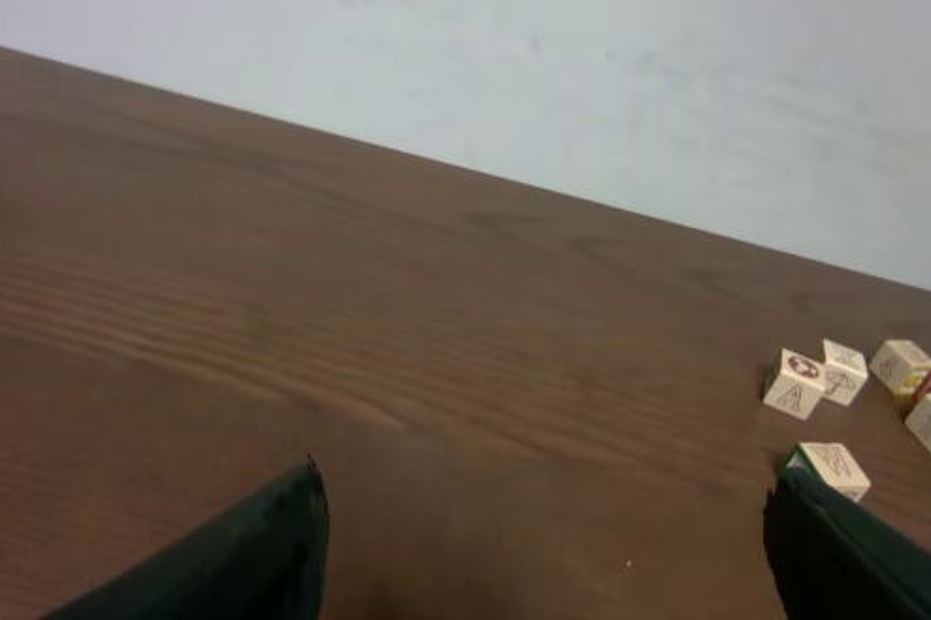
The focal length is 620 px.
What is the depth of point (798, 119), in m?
0.570
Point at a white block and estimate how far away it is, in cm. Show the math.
Pixel: (798, 377)
Endpoints: (785, 412), (808, 358)
Span in the image = √((808 − 785)² + (412 − 358)²) = 59 px
Physical span ≈ 3.9 cm
Depth = focal length × physical span / span in the image = 620 × 3.9 / 59 = 41.0 cm
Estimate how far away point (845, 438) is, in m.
0.401
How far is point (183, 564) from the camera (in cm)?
6.3
